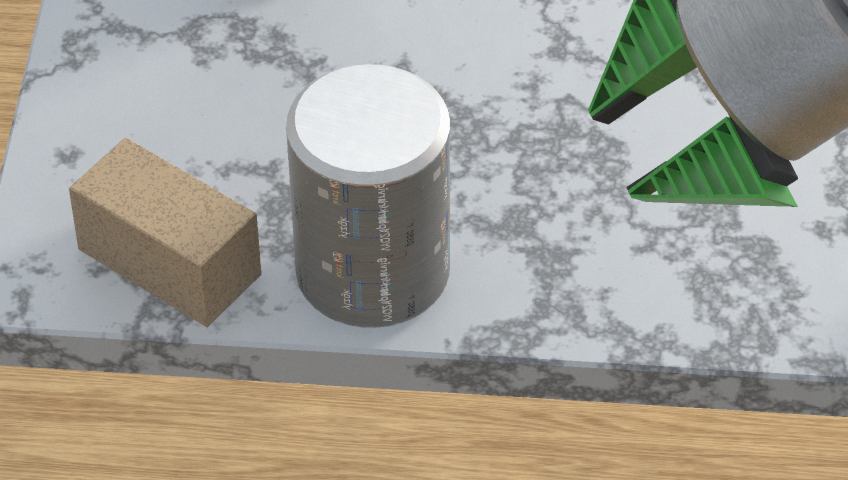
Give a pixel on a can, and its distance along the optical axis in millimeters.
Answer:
(370, 194), 1257 millimeters

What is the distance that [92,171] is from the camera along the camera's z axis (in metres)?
1.338

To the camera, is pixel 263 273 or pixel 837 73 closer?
pixel 837 73

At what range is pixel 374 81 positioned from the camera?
50.68 inches

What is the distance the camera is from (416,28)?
1463 millimetres

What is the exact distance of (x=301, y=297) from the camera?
1347 millimetres

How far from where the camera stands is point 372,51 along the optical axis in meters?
1.452

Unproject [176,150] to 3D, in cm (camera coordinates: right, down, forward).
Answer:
(-12.4, -4.5, 140.9)

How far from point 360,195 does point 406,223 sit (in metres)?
0.032

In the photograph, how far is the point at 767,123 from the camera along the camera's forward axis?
0.993 meters

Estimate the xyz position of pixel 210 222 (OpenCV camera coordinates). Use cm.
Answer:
(-10.0, -0.8, 131.7)

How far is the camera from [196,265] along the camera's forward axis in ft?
4.271

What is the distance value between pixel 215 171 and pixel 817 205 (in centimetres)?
29.7

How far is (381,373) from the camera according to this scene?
1338 millimetres

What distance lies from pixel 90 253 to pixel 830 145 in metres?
0.371

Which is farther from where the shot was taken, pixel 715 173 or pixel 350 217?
pixel 350 217

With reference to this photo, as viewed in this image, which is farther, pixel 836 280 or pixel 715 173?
pixel 836 280

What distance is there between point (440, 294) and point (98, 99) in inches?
8.60
